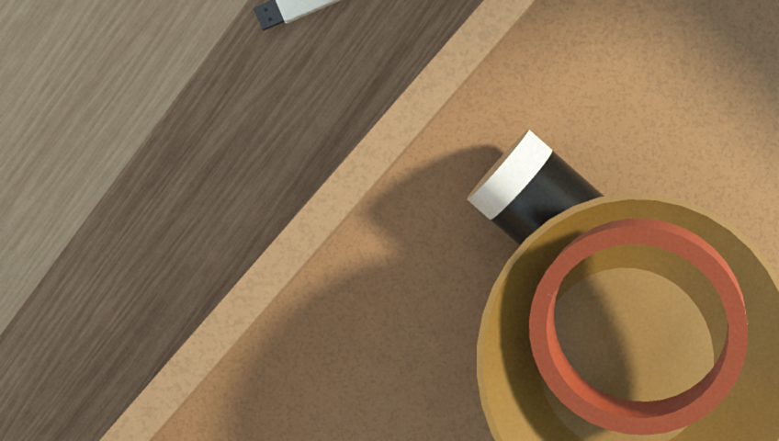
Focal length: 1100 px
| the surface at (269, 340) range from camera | 56.5 centimetres |
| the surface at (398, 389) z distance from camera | 56.6 centimetres |
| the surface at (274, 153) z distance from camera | 56.4 centimetres |
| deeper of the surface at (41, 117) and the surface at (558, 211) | the surface at (41, 117) |
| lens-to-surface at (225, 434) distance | 56.7 centimetres |
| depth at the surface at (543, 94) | 56.0 centimetres |
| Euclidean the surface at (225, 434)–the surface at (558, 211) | 20.7 centimetres |
